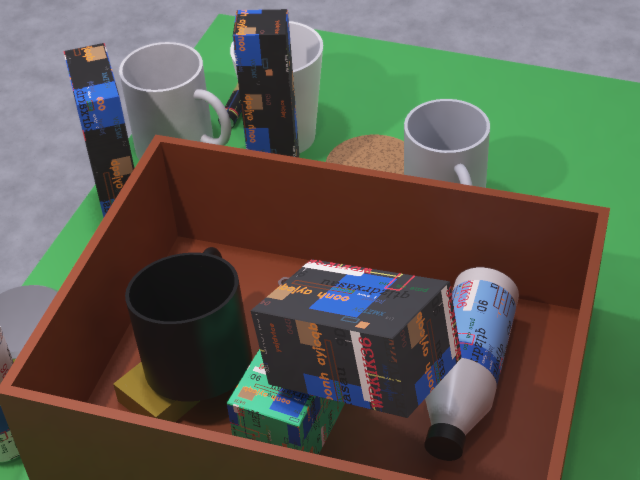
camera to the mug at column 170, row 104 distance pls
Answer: around 1135 mm
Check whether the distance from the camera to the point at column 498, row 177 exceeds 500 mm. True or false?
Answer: true
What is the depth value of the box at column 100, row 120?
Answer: around 1016 mm
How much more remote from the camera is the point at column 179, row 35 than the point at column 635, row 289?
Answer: around 1930 mm
